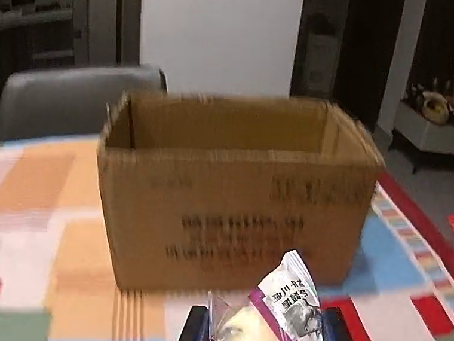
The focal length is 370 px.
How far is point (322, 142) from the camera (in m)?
0.428
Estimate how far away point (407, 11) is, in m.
2.182
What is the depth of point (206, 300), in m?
0.348
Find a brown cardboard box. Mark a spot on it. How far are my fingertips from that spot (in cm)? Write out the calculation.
Where the fingertips would meet: at (264, 320), depth ≈ 13.1 cm
Brown cardboard box: at (208, 186), depth ≈ 27.8 cm
Forward = object depth - fingertip depth = 27.8 - 13.1 = 14.7 cm
Right of the fingertips ≈ -4.3 cm
Down from the fingertips ≈ -6.4 cm
Distance = sqrt(forward^2 + right^2 + down^2) = sqrt(14.7^2 + (-4.3)^2 + (-6.4)^2) = 16.6 cm
